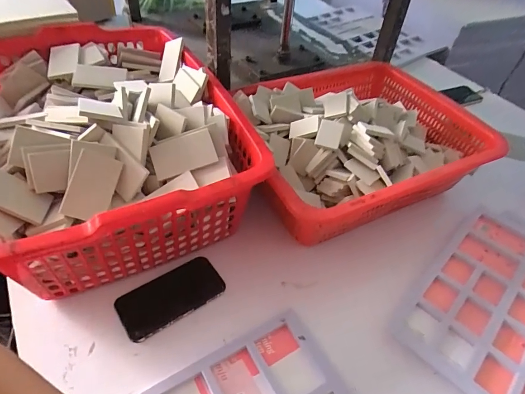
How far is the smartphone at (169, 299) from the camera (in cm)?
52.1
